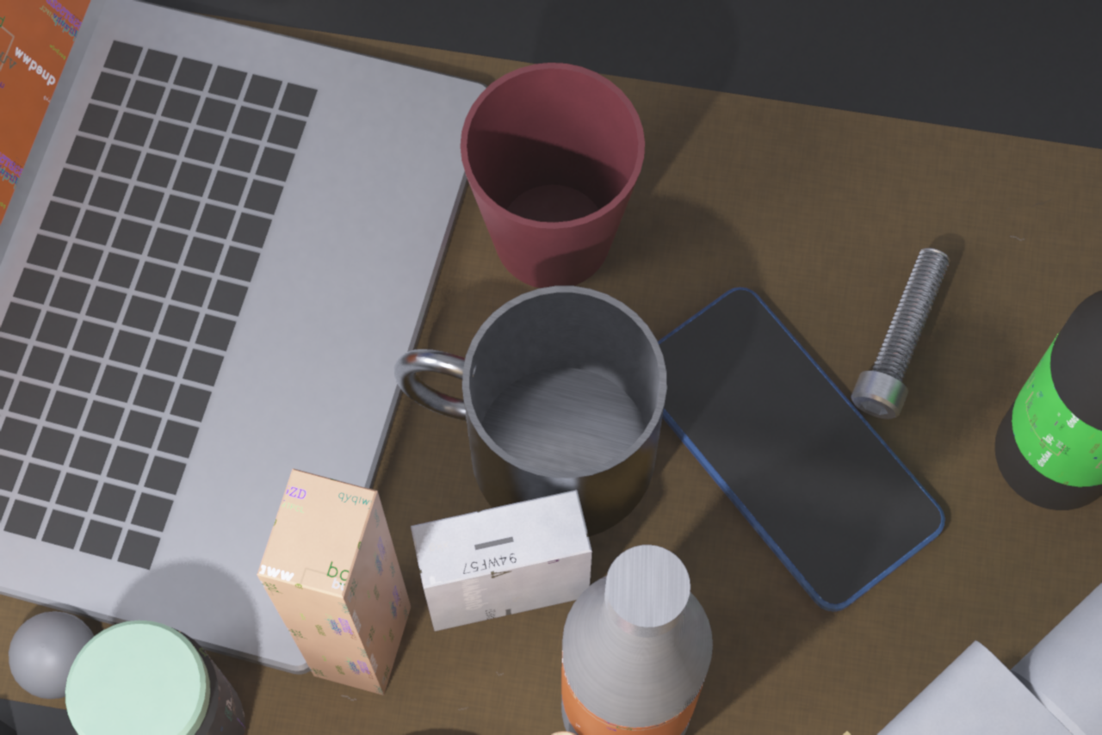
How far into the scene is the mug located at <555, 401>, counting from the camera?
Approximately 97.2 centimetres
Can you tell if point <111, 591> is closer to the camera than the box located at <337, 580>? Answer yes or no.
No
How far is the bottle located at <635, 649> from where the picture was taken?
Approximately 73.7 centimetres
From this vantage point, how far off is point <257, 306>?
Approximately 98.1 centimetres
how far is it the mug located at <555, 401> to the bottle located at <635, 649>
Approximately 25.3 centimetres
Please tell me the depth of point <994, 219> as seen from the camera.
Approximately 101.0 centimetres
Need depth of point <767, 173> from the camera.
Approximately 101.9 centimetres
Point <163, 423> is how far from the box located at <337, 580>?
Approximately 24.3 centimetres
